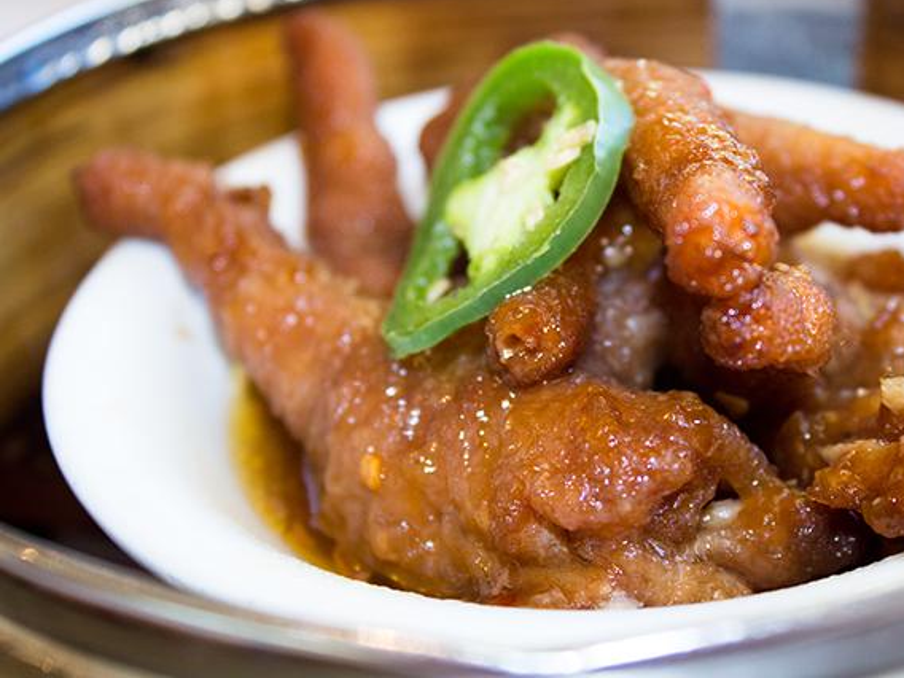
Question: Tell me how wide the green chili slice is.
Answer: 0.7 inches.

Question: What would a ruler say the green chili slice is, lengthwise?
Answer: 1.4 inches.

Question: How far does the camera sit from the fried chicken foot at [471, 432]?
Answer: 7.6 inches.

Question: how far away is the green chili slice from the camera in this shot
Answer: 8.0 inches.

